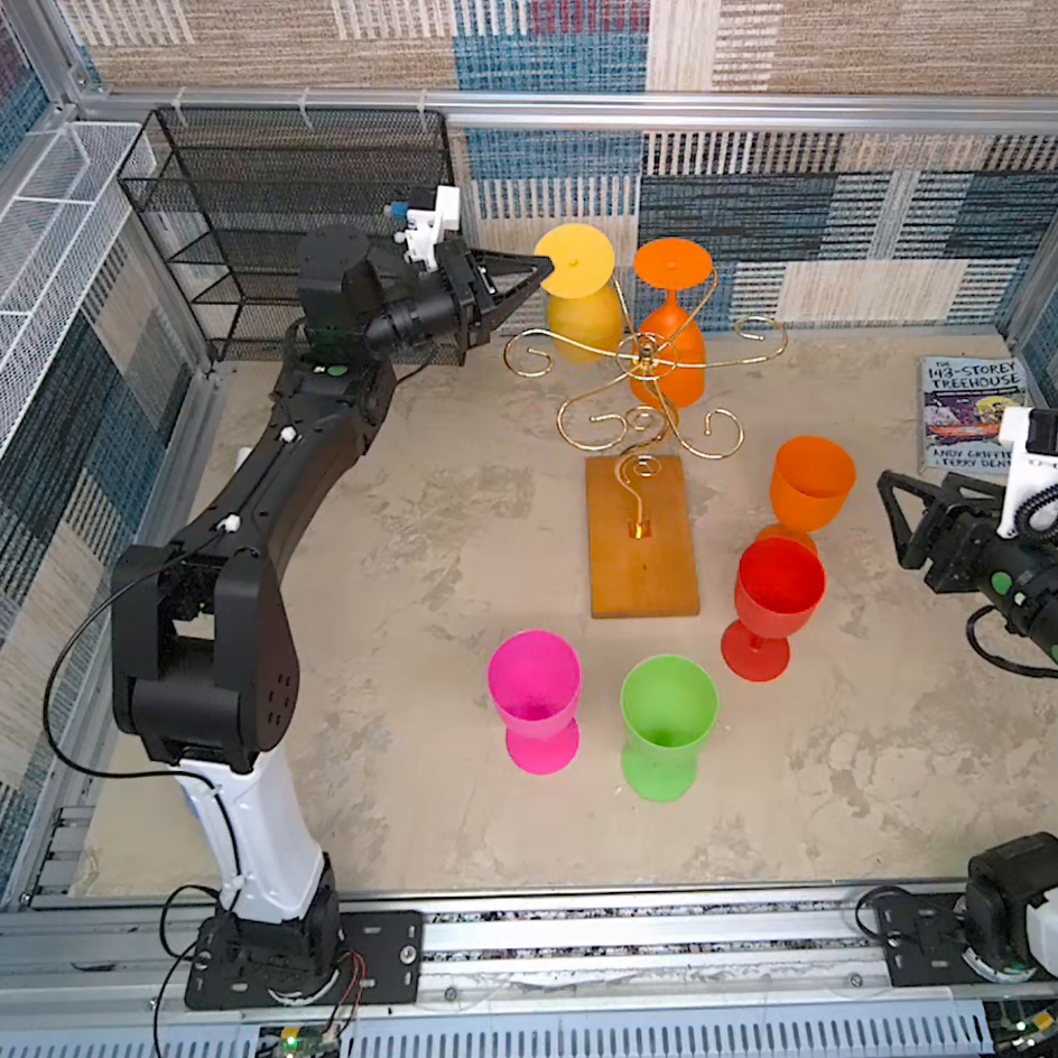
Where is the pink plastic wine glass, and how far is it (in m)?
(535, 676), 0.811 m
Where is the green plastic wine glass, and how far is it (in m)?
(670, 705), 0.811 m
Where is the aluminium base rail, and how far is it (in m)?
(761, 983), 0.742 m
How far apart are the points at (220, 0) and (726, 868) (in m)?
1.00
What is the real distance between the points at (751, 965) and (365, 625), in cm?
50.7
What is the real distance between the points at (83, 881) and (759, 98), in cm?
107.0
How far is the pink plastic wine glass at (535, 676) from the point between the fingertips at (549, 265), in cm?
38.8
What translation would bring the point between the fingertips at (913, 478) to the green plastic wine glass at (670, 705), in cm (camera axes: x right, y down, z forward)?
-18.4, 22.5, 12.1
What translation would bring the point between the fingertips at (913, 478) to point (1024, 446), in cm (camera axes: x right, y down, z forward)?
3.4, -2.9, -10.6
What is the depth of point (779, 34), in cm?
93.5
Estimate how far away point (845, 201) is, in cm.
111.7
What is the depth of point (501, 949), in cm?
75.9
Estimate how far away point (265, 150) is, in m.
1.03
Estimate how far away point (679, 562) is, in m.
0.98
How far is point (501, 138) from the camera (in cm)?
102.9
